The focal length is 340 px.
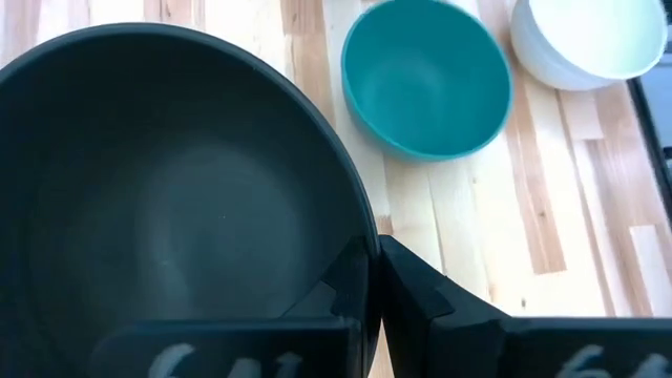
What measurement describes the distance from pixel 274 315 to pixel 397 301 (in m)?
0.08

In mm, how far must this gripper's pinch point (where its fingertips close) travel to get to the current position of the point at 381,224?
214

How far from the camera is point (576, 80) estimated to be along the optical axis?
0.33 metres

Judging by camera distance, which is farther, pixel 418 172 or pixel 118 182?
pixel 418 172

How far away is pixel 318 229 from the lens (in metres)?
0.13

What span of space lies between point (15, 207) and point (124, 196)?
0.03m

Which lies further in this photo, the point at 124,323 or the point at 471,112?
the point at 471,112

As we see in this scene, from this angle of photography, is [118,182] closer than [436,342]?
No

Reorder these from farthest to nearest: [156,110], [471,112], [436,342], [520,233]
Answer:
1. [520,233]
2. [471,112]
3. [156,110]
4. [436,342]

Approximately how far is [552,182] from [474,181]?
0.09 metres

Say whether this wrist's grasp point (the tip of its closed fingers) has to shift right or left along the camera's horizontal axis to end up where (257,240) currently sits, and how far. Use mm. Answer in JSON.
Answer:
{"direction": "left", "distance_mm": 44}

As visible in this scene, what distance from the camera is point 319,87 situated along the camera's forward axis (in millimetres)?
341

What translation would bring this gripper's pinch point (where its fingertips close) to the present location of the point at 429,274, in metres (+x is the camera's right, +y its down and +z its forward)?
(0.010, -0.001, -0.033)

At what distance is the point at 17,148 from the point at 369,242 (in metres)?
0.12

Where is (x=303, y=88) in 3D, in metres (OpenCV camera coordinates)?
(-0.035, -0.103, 0.339)

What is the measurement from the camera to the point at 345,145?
13.07 inches

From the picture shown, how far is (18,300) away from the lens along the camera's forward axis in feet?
0.41

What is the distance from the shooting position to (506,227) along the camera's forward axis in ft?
1.12

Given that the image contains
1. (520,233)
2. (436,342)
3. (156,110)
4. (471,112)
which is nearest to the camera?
(436,342)

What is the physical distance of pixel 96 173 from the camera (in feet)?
0.44

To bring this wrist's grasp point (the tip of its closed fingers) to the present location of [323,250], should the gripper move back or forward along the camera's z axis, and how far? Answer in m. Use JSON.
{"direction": "forward", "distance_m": 0.023}

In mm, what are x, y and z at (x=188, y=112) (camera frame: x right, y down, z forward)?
(-57, -30, 129)

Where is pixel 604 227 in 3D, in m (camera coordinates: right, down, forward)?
(0.282, 0.037, 0.358)

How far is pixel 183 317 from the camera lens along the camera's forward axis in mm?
142

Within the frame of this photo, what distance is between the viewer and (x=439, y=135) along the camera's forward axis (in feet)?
1.09

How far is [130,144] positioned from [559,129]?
1.349 ft

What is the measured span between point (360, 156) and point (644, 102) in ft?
1.18
